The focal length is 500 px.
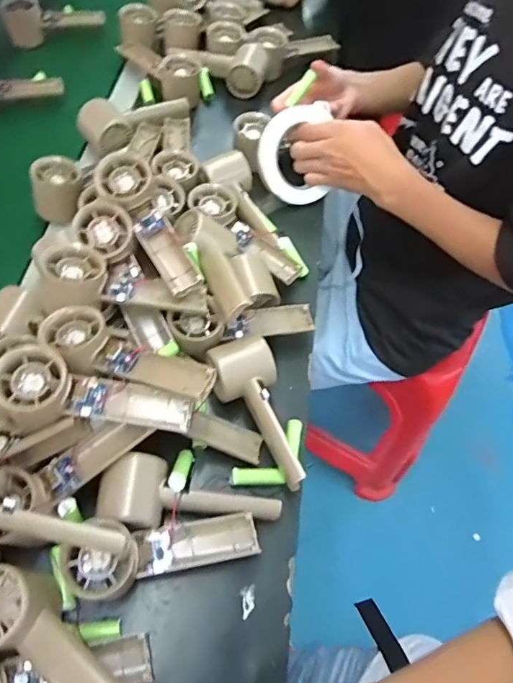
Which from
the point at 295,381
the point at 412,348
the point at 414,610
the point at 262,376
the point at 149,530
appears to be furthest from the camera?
the point at 414,610

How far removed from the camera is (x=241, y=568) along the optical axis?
42.6cm

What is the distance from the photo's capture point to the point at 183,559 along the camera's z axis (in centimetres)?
40.4

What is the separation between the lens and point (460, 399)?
1.41 metres

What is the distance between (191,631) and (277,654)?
7.4cm

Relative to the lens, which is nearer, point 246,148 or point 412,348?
point 246,148

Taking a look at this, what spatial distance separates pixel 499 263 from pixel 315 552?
3.103 feet

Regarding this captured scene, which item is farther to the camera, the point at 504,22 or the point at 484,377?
the point at 484,377

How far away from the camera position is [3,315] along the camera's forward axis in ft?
1.57

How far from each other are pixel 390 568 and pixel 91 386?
1123mm

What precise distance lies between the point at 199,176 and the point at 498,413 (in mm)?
1171

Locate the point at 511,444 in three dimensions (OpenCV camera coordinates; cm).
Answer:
(69.2, 28.2, 139.2)

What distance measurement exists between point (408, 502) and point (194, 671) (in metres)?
1.02

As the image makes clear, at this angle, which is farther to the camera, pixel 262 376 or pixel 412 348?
pixel 412 348

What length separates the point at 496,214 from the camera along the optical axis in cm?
60.8

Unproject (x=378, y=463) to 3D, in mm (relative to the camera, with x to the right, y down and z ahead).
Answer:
(276, 279, 1142)

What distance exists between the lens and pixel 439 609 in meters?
1.22

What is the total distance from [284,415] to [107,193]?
0.29 metres

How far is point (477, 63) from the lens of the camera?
589 mm

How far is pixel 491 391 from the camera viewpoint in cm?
145.2

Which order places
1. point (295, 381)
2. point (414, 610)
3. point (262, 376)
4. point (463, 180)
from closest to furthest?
point (262, 376) → point (295, 381) → point (463, 180) → point (414, 610)

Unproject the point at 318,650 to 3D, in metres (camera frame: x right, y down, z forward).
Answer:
(0.069, 0.349, 0.550)

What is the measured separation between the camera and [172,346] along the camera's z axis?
1.602 feet
